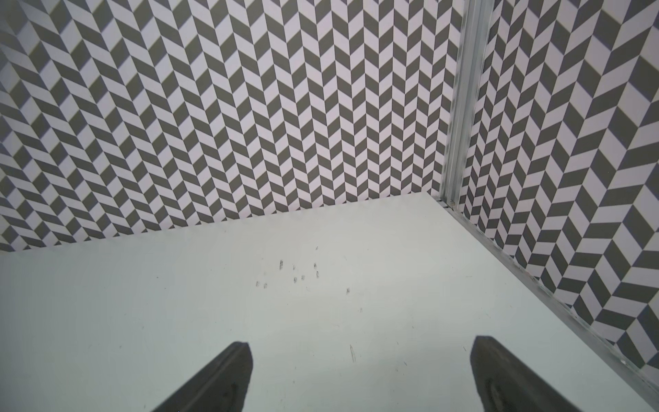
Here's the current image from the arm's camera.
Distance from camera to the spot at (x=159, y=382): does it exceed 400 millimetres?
no
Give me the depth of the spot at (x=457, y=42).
roughly 408 millimetres
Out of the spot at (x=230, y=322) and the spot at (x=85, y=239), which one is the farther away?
the spot at (x=85, y=239)
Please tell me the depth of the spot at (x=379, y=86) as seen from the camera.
roughly 422 millimetres
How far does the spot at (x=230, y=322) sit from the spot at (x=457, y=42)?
roughly 541 millimetres
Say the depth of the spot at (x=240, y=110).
roughly 409 millimetres
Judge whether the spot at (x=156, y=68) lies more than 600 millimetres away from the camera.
no
